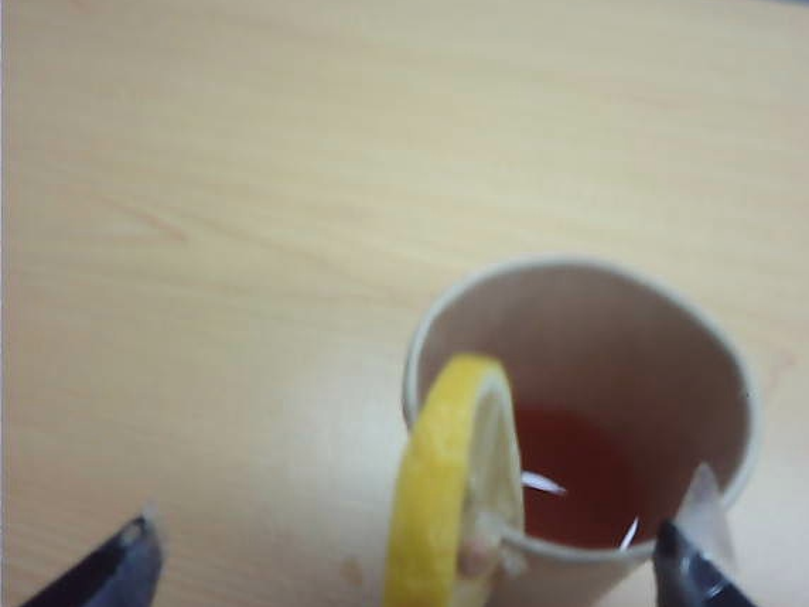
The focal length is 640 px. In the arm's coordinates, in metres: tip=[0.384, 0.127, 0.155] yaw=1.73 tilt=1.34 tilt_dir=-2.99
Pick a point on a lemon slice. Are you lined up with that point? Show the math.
Lemon slice: at (449, 490)
Going straight down, the gripper lands at: (401, 544)
Error right in the image ~ 0.007 m
Error up in the image ~ 0.003 m
Image right, in the arm's axes = (cos(yaw), sin(yaw)) = (cos(1.73), sin(1.73)) = (-0.159, 0.987)
Image up, in the arm's axes = (-sin(yaw), cos(yaw)) = (-0.987, -0.159)
Move = error right * image right + error up * image up = 0.007 * (-0.159, 0.987) + 0.003 * (-0.987, -0.159) = (-0.004, 0.006) m
Goal = tip + move = (0.384, 0.127) + (-0.004, 0.006) = (0.380, 0.133) m
Distance to move = sqrt((-0.004)**2 + 0.006**2) = 0.007 m
Lined up (within 0.02 m)? 0.007 < 0.02, so yes
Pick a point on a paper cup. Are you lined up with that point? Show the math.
Paper cup: at (581, 409)
Going straight down, the gripper lands at: (401, 544)
Error right in the image ~ 0.045 m
Error up in the image ~ 0.072 m
Image right, in the arm's axes = (cos(yaw), sin(yaw)) = (cos(1.73), sin(1.73)) = (-0.159, 0.987)
Image up, in the arm's axes = (-sin(yaw), cos(yaw)) = (-0.987, -0.159)
Move = error right * image right + error up * image up = 0.045 * (-0.159, 0.987) + 0.072 * (-0.987, -0.159) = (-0.078, 0.033) m
Goal = tip + move = (0.384, 0.127) + (-0.078, 0.033) = (0.306, 0.160) m
Distance to move = sqrt((-0.078)**2 + 0.033**2) = 0.085 m
Lined up (within 0.02 m)? 0.085 >= 0.02, so no
